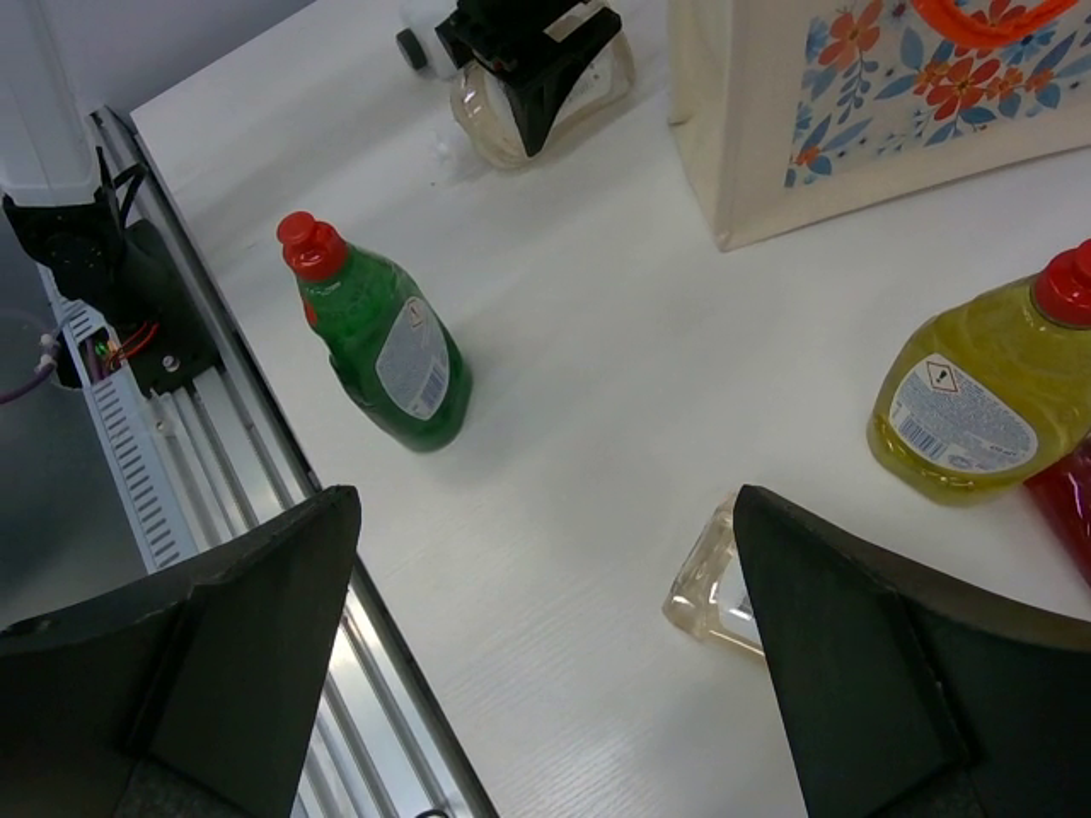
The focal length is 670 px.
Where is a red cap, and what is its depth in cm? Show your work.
Position in the image: (316, 251)
Opposite edges: (288, 217), (333, 274)
Span in pixels = √((333 − 288)² + (274 − 217)²) = 73 px
True span ≈ 3.4 cm
Distance = focal length × true span ÷ span in pixels = 670 × 3.4 ÷ 73 = 31.2 cm
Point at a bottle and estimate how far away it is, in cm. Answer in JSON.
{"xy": [396, 358], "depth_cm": 40.1}
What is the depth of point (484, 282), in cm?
54.7
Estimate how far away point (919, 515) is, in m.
0.414
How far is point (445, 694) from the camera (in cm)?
42.0
